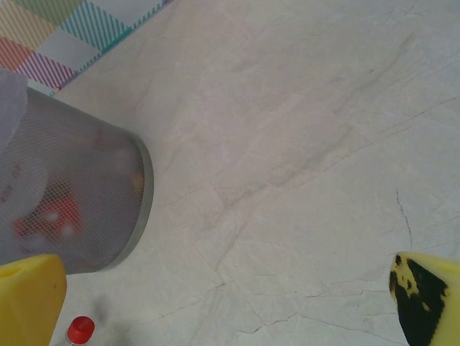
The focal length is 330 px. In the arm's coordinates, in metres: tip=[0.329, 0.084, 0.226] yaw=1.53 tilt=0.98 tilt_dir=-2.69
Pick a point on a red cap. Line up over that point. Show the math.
Red cap: pixel (80, 331)
Where the gripper would land: (383, 269)
Error right in the picture ~ -0.346 m
Error up in the picture ~ -0.068 m
Picture right, in the arm's axes = (cos(yaw), sin(yaw)) = (cos(1.53), sin(1.53)) = (0.041, 0.999)
Picture up, in the arm's axes = (-sin(yaw), cos(yaw)) = (-0.999, 0.041)
Move = error right * picture right + error up * picture up = -0.346 * (0.041, 0.999) + (-0.068) * (-0.999, 0.041) = (0.054, -0.348) m
New position = tip + move = (0.329, 0.084) + (0.054, -0.348) = (0.383, -0.264) m
Distance to move = sqrt(0.054**2 + (-0.348)**2) = 0.352 m
Already lined up (within 0.02 m)? 0.352 >= 0.02, so no
